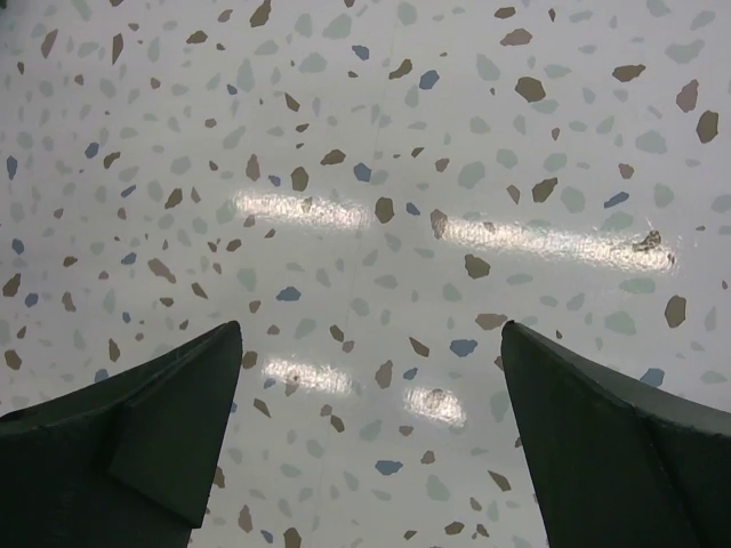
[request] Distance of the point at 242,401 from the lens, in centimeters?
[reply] 35.0 centimeters
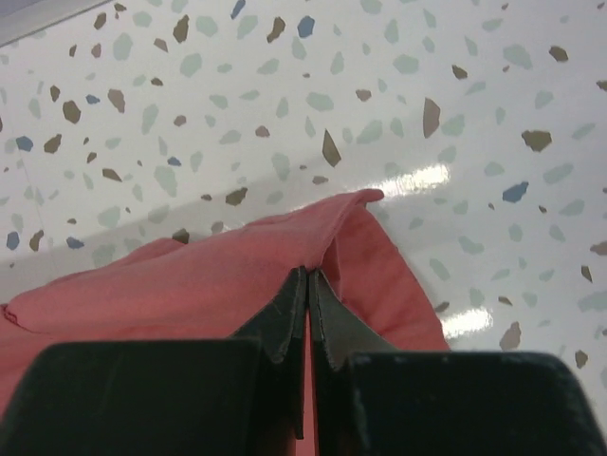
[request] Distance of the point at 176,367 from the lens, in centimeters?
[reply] 3.2 centimeters
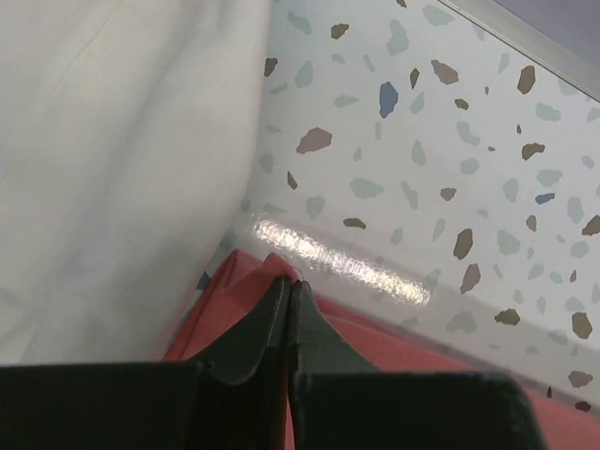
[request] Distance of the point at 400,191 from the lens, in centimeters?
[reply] 23.5 centimeters
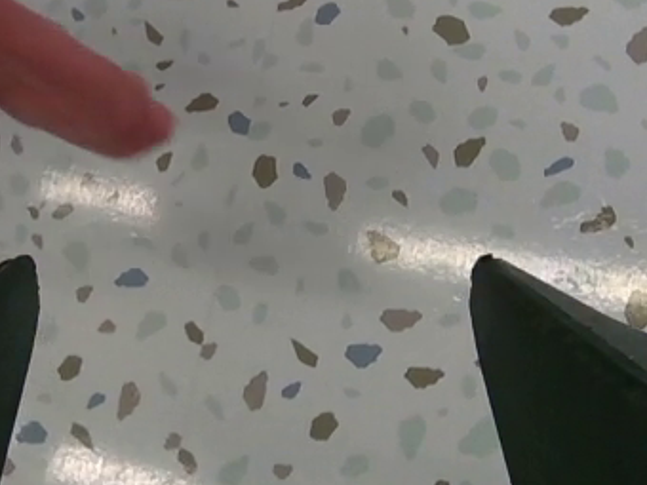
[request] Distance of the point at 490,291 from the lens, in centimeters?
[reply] 14.4 centimeters
